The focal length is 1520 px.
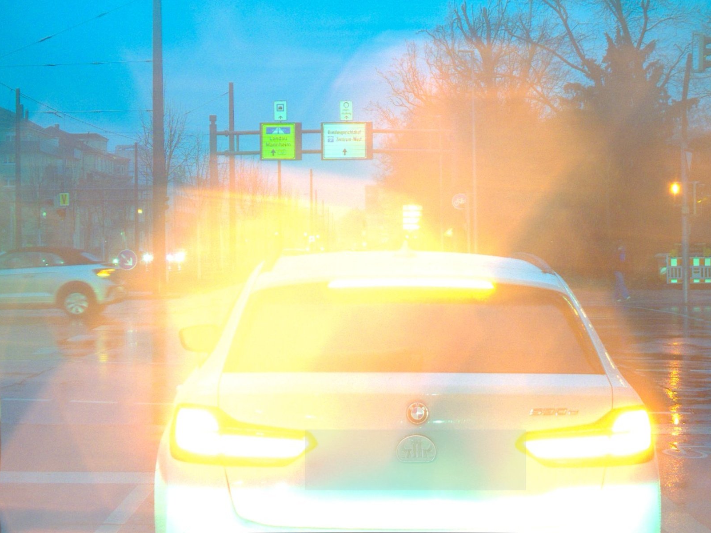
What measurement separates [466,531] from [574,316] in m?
0.77

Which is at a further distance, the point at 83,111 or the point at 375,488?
the point at 83,111

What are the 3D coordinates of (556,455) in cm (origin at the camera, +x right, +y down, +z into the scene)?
(64, 60, 486)

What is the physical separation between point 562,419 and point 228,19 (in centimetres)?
6496

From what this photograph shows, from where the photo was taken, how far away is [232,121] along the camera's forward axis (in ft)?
227

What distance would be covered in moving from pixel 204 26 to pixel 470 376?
65.0 metres

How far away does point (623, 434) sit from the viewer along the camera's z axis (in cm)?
493

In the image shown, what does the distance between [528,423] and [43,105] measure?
148 feet

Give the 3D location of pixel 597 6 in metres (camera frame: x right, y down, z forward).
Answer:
(2.66, -2.84, 16.70)

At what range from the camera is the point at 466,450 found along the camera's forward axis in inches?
192

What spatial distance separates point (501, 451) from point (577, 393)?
310 millimetres

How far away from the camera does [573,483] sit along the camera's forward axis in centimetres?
489

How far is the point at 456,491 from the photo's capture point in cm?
485

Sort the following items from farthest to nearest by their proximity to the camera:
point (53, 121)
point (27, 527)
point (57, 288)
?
point (53, 121) → point (57, 288) → point (27, 527)

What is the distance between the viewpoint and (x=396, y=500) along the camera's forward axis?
15.8 ft

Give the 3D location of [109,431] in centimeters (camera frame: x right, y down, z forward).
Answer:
(-78, 52, 484)

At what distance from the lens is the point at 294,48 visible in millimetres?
68884

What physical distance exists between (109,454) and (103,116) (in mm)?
40582

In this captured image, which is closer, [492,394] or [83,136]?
[492,394]

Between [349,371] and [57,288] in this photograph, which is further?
[57,288]

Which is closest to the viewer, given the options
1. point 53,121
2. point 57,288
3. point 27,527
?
point 27,527

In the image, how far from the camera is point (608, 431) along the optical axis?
16.1ft

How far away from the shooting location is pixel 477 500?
4873 millimetres
